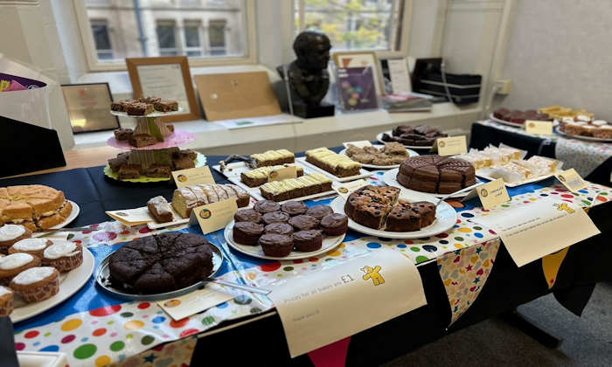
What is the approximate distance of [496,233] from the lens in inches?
43.4

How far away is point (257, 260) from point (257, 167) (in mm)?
642

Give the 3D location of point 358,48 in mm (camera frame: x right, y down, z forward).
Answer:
(493, -1280, 3607)

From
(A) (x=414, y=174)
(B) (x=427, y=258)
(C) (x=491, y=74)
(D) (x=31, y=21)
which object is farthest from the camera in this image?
(C) (x=491, y=74)

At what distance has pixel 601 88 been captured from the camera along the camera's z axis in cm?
280

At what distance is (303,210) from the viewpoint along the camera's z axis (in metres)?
1.12

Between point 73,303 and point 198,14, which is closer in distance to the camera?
point 73,303

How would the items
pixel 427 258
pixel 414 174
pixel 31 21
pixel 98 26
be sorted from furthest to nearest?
pixel 98 26
pixel 31 21
pixel 414 174
pixel 427 258

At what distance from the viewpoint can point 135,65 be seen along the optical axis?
2.52 meters

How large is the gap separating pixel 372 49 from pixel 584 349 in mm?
2888

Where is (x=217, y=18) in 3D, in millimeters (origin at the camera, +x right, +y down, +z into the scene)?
(-741, -1377, 3180)

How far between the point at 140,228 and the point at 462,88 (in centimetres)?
306

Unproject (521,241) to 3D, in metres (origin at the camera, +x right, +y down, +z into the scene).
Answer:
(0.63, 0.17, 1.12)

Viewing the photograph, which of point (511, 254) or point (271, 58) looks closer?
point (511, 254)

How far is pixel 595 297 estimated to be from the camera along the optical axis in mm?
2096

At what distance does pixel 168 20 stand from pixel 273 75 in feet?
3.45

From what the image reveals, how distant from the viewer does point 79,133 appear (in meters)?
2.39

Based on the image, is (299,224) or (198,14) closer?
(299,224)

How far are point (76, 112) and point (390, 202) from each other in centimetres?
213

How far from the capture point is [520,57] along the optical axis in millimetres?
3289

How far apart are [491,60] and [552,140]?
1528 mm

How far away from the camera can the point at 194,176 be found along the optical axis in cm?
133

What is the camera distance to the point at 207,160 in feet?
5.69
